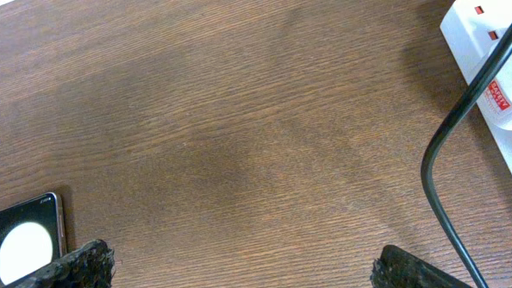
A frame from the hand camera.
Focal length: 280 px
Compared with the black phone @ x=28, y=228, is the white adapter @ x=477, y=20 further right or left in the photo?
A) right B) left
A
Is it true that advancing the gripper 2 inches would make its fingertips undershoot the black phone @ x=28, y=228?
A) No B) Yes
B
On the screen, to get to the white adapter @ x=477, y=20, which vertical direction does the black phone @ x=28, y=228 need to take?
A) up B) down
A
